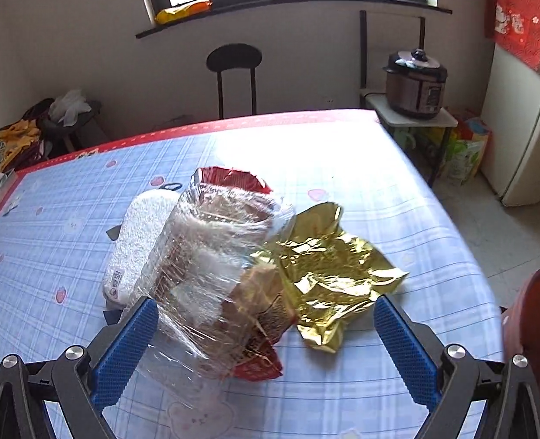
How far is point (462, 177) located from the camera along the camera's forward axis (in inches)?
47.83

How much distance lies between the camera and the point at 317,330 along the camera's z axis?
0.748 feet

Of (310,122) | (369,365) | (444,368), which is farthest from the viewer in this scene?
(310,122)

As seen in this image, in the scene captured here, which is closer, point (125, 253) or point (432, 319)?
point (432, 319)

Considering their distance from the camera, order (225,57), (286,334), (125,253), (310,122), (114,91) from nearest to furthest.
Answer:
(286,334)
(125,253)
(310,122)
(225,57)
(114,91)

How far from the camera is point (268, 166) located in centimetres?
40.3

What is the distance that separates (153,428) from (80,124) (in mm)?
1260

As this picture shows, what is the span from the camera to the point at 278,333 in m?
0.215

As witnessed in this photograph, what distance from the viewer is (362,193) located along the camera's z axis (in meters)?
0.338

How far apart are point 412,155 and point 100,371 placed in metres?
1.660

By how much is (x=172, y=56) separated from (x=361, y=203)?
3.852ft

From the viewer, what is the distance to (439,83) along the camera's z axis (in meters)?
0.806

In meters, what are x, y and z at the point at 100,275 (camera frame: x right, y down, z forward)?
(-0.236, 0.079, 0.314)

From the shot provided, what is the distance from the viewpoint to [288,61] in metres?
1.116

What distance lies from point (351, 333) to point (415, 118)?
3.489 feet

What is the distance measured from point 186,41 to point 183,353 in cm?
127.0

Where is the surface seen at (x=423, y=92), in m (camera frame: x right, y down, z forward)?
(0.614, -0.505, 0.851)

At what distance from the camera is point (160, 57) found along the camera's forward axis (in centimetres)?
101.9

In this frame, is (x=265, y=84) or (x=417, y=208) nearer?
(x=417, y=208)

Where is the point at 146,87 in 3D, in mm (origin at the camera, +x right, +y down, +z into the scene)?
(-618, -666, 1127)

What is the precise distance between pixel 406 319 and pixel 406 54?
119.3cm

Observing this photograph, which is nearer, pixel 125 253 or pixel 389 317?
pixel 389 317

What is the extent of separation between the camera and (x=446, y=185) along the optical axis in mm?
1267
